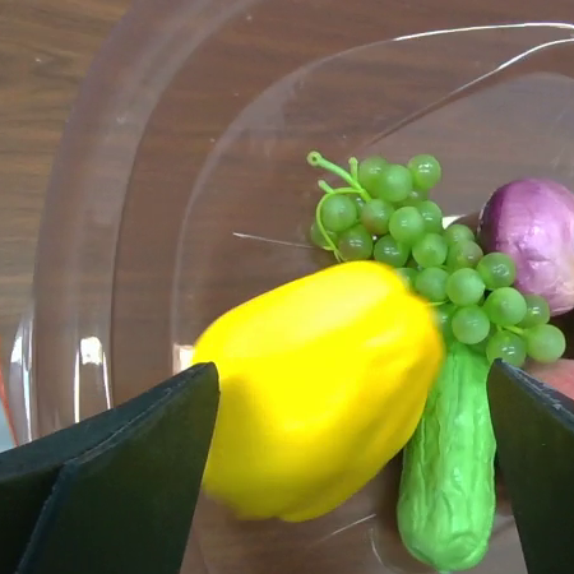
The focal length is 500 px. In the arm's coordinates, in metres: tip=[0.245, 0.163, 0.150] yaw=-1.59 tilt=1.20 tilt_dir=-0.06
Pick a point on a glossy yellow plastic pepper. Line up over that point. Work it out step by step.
Glossy yellow plastic pepper: pixel (327, 360)
Spot straight below the gripper: (345, 386)
Offset right in the picture ≈ -0.006 m
Offset up in the picture ≈ 0.009 m
Picture right, in the arm's axes = (cos(yaw), sin(yaw)) = (cos(-1.59), sin(-1.59)) = (-0.019, -1.000)
Picture up, in the arm's axes = (-sin(yaw), cos(yaw)) = (1.000, -0.019)
Move = offset right × picture right + offset up × picture up = -0.006 × (-0.019, -1.000) + 0.009 × (1.000, -0.019) = (0.009, 0.006) m
Goal = tip + move = (0.245, 0.163) + (0.009, 0.006) = (0.254, 0.169) m
Length of the move = √(0.009² + 0.006²) = 0.011 m
Lined up before moving (within 0.02 m)? 0.011 < 0.02, so yes
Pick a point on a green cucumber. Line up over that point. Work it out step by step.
Green cucumber: pixel (445, 507)
Spot straight below the gripper: (345, 386)
Offset right in the picture ≈ 0.051 m
Offset up in the picture ≈ -0.041 m
Picture right, in the arm's axes = (cos(yaw), sin(yaw)) = (cos(-1.59), sin(-1.59)) = (-0.019, -1.000)
Picture up, in the arm's axes = (-sin(yaw), cos(yaw)) = (1.000, -0.019)
Move = offset right × picture right + offset up × picture up = 0.051 × (-0.019, -1.000) + (-0.041) × (1.000, -0.019) = (-0.042, -0.050) m
Goal = tip + move = (0.245, 0.163) + (-0.042, -0.050) = (0.203, 0.113) m
Length of the move = √((-0.042)² + (-0.050)²) = 0.065 m
Lined up before moving (within 0.02 m)? 0.065 ≥ 0.02, so no
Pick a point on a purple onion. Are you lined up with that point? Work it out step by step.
Purple onion: pixel (531, 220)
Spot straight below the gripper: (345, 386)
Offset right in the picture ≈ 0.100 m
Offset up in the picture ≈ 0.097 m
Picture right, in the arm's axes = (cos(yaw), sin(yaw)) = (cos(-1.59), sin(-1.59)) = (-0.019, -1.000)
Picture up, in the arm's axes = (-sin(yaw), cos(yaw)) = (1.000, -0.019)
Move = offset right × picture right + offset up × picture up = 0.100 × (-0.019, -1.000) + 0.097 × (1.000, -0.019) = (0.095, -0.102) m
Goal = tip + move = (0.245, 0.163) + (0.095, -0.102) = (0.340, 0.061) m
Length of the move = √(0.095² + (-0.102)²) = 0.139 m
Lined up (within 0.02 m)? 0.139 ≥ 0.02, so no
